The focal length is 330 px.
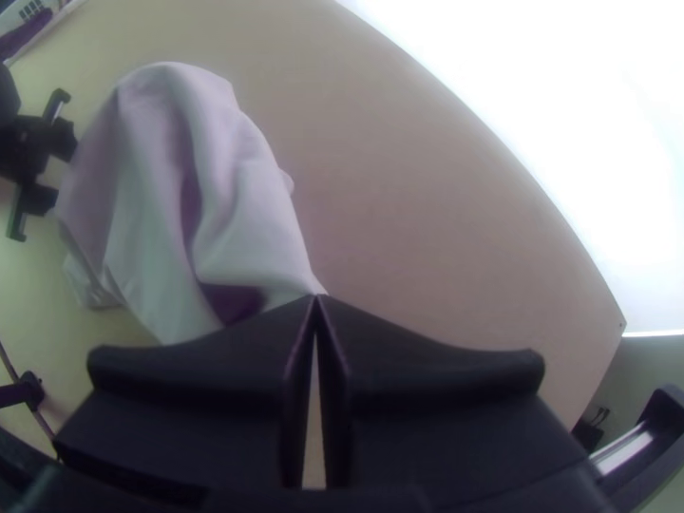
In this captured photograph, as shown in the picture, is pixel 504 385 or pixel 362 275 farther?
pixel 362 275

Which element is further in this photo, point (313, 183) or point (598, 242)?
point (598, 242)

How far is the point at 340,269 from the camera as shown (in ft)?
1.165

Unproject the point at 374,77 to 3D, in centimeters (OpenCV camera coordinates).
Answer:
(4.9, -24.3, 39.9)

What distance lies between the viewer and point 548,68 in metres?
0.420

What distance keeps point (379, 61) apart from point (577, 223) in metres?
0.404

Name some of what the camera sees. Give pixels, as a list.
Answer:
- t-shirt (185, 199)

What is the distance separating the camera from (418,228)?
37.6cm

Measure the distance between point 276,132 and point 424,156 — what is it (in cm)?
18.6

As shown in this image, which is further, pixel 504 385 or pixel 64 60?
pixel 64 60

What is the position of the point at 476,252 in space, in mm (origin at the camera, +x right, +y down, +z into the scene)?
(167, -2, 384)

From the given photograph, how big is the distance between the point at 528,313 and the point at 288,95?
428 mm

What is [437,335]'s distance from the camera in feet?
1.188

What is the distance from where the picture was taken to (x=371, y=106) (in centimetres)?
39.0

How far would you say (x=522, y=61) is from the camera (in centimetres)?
44.5

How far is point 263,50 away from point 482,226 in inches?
14.99

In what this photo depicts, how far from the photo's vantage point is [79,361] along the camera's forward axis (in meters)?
0.290

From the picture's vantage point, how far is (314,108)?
0.378 metres
